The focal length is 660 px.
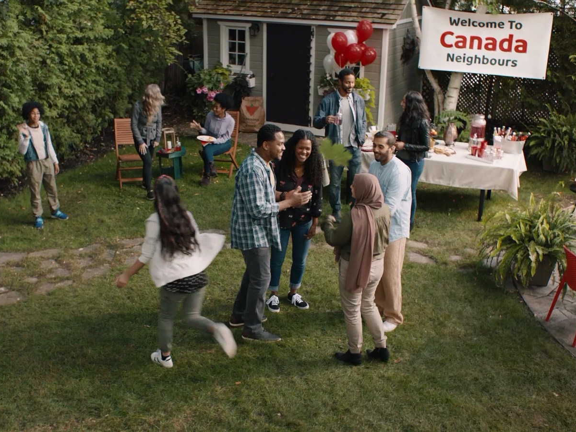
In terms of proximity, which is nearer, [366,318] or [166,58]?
[366,318]

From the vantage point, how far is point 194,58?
51.6 ft

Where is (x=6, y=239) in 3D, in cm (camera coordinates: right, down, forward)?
(-355, 29, 820)

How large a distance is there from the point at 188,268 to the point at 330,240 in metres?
1.14

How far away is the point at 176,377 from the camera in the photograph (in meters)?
5.41

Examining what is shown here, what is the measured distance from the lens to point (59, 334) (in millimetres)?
6024

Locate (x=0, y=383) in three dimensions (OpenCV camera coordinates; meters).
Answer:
(-2.33, 1.36, 5.25)

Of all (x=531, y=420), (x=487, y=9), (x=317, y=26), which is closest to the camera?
(x=531, y=420)

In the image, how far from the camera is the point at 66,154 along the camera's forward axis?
11.5 m

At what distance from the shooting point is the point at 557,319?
6.52m

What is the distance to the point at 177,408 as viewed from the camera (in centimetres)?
502

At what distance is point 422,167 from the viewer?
838cm

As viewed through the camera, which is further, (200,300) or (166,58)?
(166,58)

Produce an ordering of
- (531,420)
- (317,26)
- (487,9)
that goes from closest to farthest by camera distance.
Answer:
(531,420), (487,9), (317,26)

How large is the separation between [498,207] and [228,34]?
23.8ft

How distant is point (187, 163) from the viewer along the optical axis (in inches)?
456

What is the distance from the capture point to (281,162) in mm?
5973

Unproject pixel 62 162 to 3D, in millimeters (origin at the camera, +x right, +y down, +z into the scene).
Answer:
(-3995, -939, 11519)

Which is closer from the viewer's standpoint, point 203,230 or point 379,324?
point 379,324

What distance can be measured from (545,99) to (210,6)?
7001 millimetres

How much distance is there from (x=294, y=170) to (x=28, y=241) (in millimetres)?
4069

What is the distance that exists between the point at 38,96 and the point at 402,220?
6.98 meters

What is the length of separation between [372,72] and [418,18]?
5.50ft
